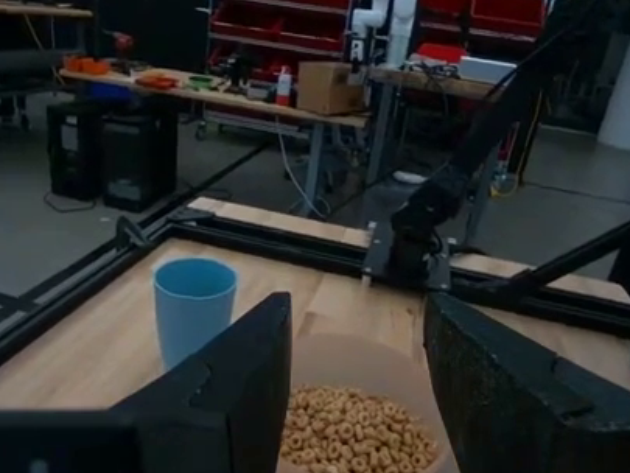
Point (84, 199) vs point (602, 366): is the first one nearer the camera?
Answer:
Nope.
How far is it from point (95, 195) over to point (602, 366)? Answer in meters.
Answer:
~3.04 meters.
Camera-to-point (137, 187) range? Answer in meters.
Answer:
~3.01 meters.
Point (133, 19) further away than point (27, 67)?
Answer:
Yep.
Depth of point (478, 201) from the viewer? Answer in meters.
Answer:
~3.11 meters.
